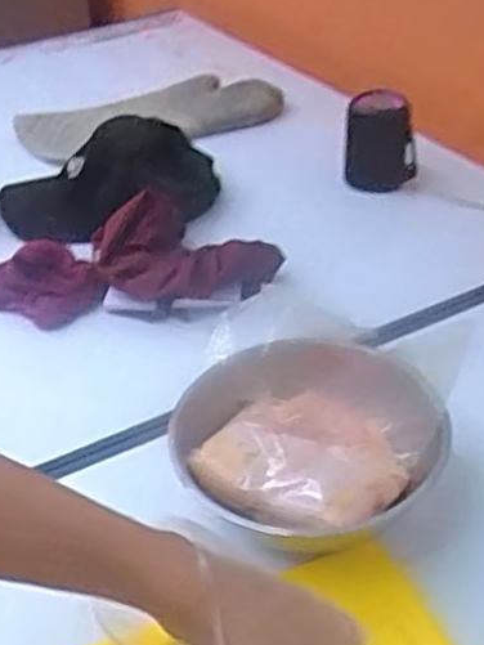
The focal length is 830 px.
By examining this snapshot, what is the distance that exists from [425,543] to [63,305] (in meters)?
0.428

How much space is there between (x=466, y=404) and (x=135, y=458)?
28.5cm

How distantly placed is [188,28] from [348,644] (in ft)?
4.568

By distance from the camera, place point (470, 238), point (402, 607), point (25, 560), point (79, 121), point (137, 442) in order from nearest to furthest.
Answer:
point (25, 560) < point (402, 607) < point (137, 442) < point (470, 238) < point (79, 121)

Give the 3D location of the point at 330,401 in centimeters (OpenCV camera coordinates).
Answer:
(6.7, 6.0, 63.3)

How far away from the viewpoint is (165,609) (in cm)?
40.3

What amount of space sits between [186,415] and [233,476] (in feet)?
0.225

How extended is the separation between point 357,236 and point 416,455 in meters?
0.496

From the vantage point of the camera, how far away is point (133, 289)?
0.844m

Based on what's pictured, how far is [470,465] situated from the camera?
66.1cm

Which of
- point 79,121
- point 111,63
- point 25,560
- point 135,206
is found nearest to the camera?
point 25,560

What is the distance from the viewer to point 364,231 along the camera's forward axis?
1.049 m

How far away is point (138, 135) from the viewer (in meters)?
1.002

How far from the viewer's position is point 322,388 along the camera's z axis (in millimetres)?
640

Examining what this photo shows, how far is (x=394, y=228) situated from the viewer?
1.043m

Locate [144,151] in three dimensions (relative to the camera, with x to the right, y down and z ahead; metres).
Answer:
(-0.119, -0.210, 1.008)

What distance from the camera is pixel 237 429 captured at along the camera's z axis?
2.034 feet

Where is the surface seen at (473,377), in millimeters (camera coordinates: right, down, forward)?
(205, 49, 742)

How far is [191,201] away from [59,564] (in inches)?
27.57

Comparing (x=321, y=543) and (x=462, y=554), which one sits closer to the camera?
(x=321, y=543)

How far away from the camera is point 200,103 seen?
128.3 cm

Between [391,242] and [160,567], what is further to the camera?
[391,242]
